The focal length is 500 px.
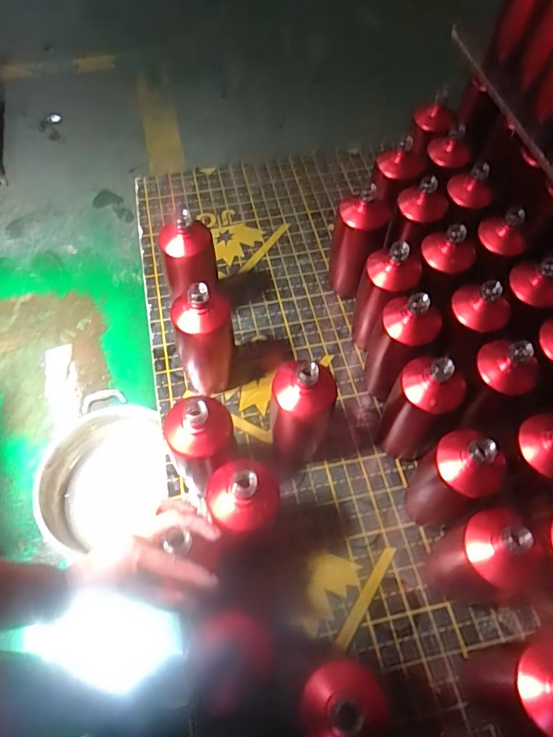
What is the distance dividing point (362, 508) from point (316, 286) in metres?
0.406

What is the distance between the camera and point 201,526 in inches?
19.40

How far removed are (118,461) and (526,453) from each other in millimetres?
896

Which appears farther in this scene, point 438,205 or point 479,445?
point 438,205

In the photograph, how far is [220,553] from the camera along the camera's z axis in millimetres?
666

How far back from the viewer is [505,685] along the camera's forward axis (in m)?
0.534

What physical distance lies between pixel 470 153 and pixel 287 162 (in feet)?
1.275

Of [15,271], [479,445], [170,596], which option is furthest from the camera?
[15,271]

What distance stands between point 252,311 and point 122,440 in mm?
518

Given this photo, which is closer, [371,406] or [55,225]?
[371,406]

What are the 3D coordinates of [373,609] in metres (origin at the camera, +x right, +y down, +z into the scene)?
(0.124, 0.306, 0.635)

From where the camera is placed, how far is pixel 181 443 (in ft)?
1.880

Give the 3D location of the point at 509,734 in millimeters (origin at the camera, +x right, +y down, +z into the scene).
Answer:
(258, 405, 552)

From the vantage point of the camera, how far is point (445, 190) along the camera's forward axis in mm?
781

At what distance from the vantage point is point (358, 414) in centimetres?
77.9

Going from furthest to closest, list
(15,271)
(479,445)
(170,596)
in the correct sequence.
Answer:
(15,271), (479,445), (170,596)

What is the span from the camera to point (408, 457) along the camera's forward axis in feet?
2.394

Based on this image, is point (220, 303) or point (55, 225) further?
point (55, 225)

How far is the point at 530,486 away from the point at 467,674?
0.794 ft

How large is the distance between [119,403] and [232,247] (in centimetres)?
47.6

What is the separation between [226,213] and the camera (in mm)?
1004

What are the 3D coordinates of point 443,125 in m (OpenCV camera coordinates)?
(0.297, -0.434, 0.891)

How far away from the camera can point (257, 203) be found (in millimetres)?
1014
